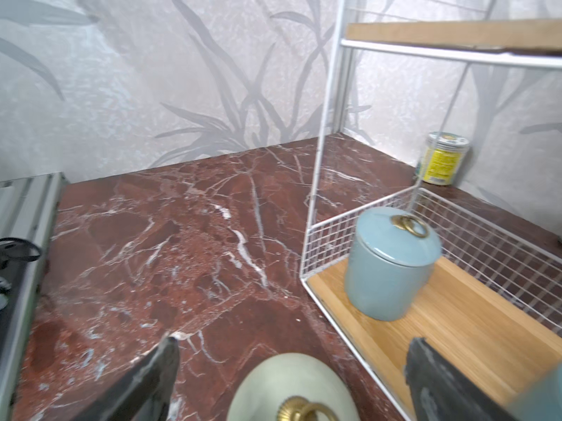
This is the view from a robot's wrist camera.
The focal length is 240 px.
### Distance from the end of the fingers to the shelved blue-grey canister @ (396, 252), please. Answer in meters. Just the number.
0.148

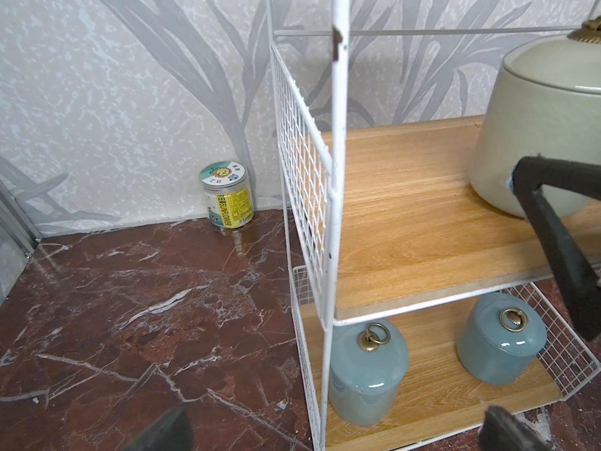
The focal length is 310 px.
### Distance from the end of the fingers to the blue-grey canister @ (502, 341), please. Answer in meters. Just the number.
0.288

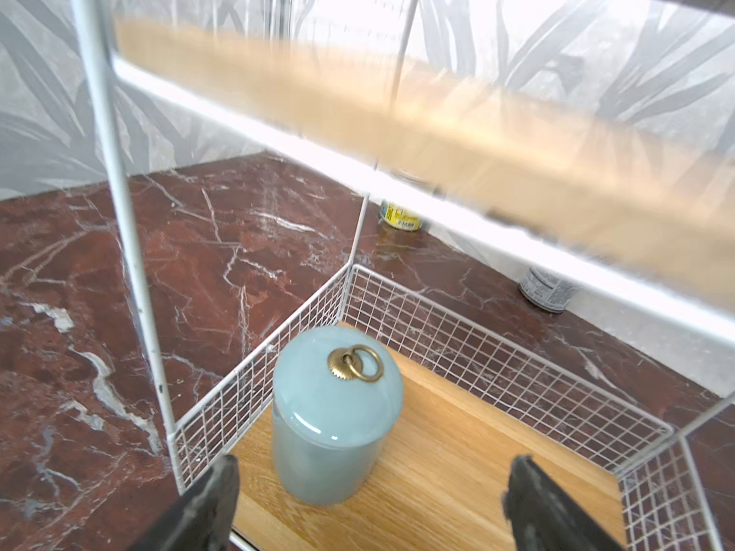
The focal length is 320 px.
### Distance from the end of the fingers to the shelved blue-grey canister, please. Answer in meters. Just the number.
0.097

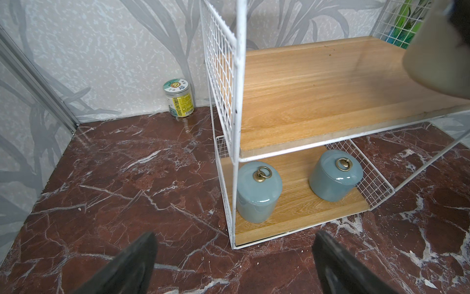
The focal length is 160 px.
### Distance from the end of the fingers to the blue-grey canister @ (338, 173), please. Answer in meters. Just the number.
0.278

